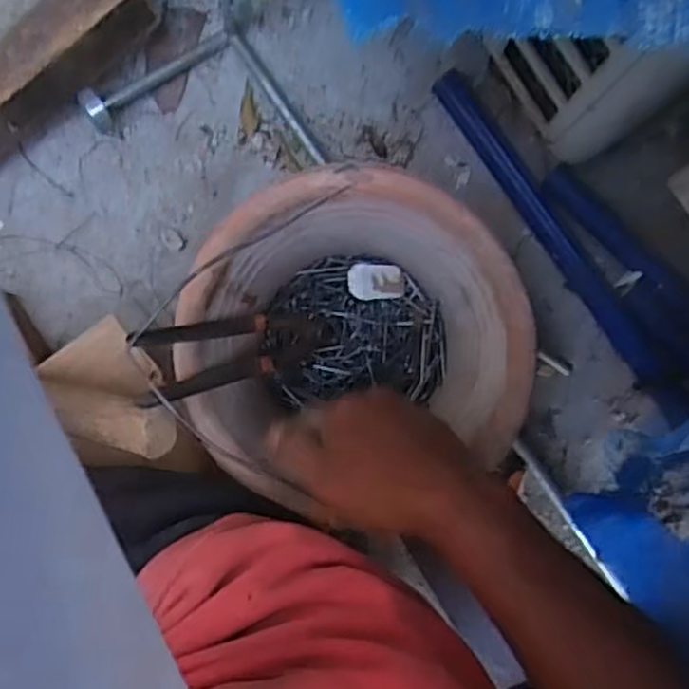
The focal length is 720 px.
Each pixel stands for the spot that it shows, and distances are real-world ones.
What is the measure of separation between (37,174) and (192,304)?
10.56 inches

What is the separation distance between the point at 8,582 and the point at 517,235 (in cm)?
63.8

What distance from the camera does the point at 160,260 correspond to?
67.7cm

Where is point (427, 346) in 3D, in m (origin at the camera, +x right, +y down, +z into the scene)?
(0.074, 0.002, 0.643)

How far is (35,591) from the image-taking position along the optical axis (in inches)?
4.48

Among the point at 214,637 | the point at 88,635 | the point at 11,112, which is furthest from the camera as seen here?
the point at 11,112

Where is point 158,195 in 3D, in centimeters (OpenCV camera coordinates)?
(-17.6, -14.1, 68.4)

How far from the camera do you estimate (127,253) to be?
2.229ft

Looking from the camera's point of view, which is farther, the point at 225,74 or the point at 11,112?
the point at 225,74

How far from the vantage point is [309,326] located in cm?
63.1

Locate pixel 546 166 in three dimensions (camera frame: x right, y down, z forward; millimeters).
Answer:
(188, -166, 676)

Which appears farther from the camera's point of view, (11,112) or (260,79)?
(260,79)

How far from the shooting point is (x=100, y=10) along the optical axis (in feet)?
1.88

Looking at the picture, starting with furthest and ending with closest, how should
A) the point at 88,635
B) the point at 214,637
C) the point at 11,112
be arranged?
the point at 11,112
the point at 214,637
the point at 88,635

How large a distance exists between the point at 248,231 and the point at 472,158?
26.7cm

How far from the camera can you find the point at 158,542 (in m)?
0.42

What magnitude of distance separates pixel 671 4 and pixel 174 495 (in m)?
0.39

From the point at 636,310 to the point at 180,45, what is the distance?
19.39 inches

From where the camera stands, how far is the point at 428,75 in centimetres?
69.5

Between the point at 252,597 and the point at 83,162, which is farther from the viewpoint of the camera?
the point at 83,162

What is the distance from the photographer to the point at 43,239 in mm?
676

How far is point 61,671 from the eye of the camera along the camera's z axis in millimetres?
108

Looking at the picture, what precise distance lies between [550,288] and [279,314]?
0.848 ft
